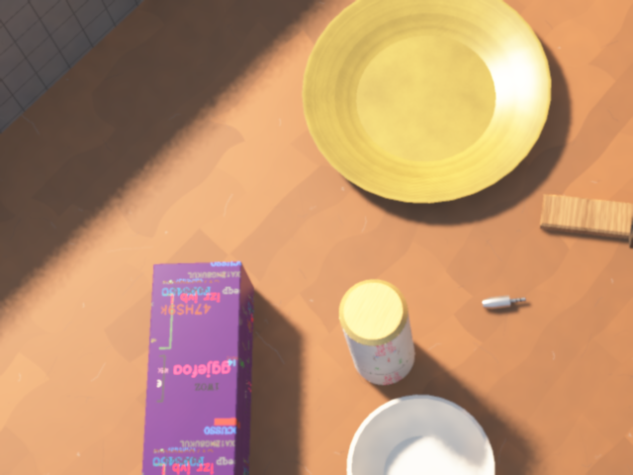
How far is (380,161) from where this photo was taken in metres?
1.17

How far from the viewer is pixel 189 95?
4.007 ft

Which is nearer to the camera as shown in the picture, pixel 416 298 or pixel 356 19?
pixel 416 298

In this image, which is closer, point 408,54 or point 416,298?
point 416,298

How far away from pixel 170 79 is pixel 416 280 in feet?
1.01

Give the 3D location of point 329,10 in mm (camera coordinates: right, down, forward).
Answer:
(13, -217, 1236)

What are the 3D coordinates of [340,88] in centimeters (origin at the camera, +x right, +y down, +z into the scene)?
(2.2, -13.8, 119.6)

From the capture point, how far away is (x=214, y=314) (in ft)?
3.51

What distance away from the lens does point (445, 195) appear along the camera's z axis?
3.716 ft

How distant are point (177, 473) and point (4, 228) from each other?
314mm

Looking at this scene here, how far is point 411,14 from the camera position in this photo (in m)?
1.21

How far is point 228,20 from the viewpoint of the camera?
1244mm

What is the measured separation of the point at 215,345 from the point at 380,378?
0.462ft

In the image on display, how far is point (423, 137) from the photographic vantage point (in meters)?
1.18

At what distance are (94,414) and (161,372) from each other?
0.343 feet

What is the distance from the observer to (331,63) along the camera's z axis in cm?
119.8

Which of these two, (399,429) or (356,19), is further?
(356,19)

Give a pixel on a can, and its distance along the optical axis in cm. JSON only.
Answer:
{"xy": [378, 331], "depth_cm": 98.2}
